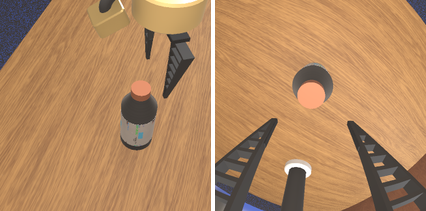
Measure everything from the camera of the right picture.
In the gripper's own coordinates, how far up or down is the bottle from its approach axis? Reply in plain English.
Around 2.9 cm up, I think.
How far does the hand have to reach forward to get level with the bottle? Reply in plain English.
I'd say 1.8 cm.
